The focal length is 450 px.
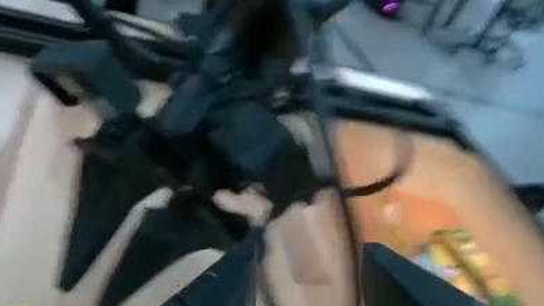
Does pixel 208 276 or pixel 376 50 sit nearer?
pixel 208 276

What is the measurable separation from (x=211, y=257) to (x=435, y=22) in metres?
5.36

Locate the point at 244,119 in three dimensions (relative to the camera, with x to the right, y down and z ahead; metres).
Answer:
(-0.015, -0.018, 0.244)

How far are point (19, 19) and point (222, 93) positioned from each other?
0.38 m

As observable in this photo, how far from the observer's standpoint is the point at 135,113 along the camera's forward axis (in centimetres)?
22.1

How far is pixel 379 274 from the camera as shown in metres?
0.09

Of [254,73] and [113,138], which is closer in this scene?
[113,138]

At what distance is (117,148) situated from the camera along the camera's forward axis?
221mm

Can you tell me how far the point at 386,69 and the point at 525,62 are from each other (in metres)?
2.65

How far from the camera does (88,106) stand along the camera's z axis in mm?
224

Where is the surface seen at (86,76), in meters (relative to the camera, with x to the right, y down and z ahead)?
(-0.080, -0.033, 0.193)

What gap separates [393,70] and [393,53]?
46.1 centimetres

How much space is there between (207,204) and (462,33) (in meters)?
5.45

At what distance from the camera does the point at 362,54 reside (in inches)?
145.46

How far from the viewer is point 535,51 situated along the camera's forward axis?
5424 millimetres

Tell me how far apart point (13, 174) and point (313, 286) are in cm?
25.9

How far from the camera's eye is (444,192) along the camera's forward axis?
553 mm

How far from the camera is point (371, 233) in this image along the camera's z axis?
0.43 meters

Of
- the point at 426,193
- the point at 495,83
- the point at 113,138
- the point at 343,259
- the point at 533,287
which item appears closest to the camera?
the point at 113,138

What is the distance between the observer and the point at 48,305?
0.28m

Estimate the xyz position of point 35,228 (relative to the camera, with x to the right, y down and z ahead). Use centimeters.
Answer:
(-17.2, 5.5, 31.9)

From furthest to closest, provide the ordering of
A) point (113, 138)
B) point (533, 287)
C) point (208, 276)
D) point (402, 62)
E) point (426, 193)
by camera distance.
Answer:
point (402, 62), point (426, 193), point (533, 287), point (113, 138), point (208, 276)

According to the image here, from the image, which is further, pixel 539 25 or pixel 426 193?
pixel 539 25
